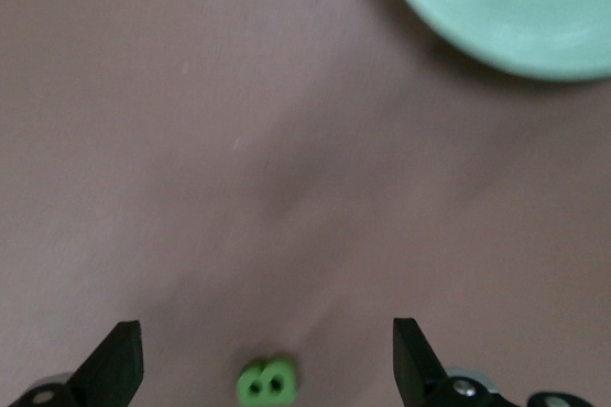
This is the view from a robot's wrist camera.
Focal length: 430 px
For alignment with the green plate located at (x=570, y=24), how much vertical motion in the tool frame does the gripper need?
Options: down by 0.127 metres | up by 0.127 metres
up by 0.127 metres
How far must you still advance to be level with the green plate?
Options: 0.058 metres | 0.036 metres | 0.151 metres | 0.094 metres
0.058 metres
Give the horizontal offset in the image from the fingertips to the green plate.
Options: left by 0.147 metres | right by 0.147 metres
right by 0.147 metres
